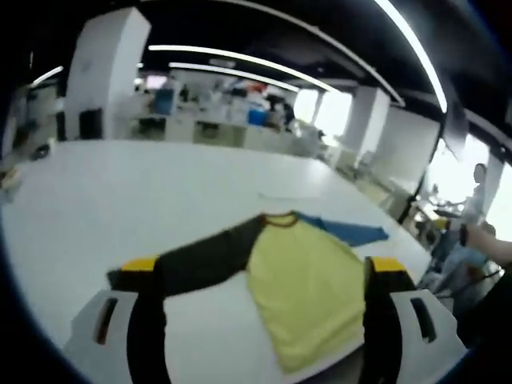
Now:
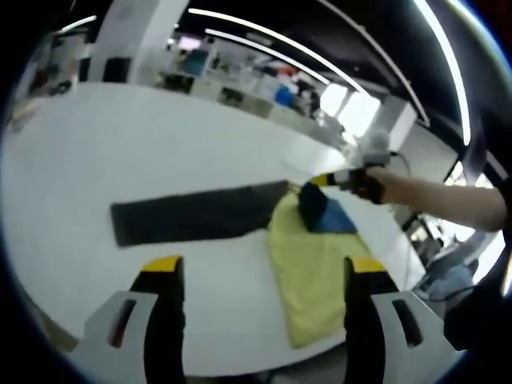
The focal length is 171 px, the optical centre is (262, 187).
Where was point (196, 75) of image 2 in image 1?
[167, 115]
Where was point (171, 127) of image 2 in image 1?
[146, 184]
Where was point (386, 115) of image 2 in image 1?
[360, 107]
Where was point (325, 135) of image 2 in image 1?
[304, 145]
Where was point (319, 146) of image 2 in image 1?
[297, 162]
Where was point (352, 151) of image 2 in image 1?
[335, 153]
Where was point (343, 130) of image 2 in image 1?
[322, 134]
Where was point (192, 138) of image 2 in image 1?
[167, 192]
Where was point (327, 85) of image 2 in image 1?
[297, 92]
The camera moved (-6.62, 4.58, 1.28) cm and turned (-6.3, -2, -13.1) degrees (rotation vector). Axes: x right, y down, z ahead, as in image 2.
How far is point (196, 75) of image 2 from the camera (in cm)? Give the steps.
In image 1: (167, 115)
Lens distortion: too large to triangulate
Depth by eye ≈ 175.9 cm
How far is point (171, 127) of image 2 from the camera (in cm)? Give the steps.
In image 1: (146, 184)
Lens distortion: too large to triangulate
Depth by eye ≈ 50.1 cm
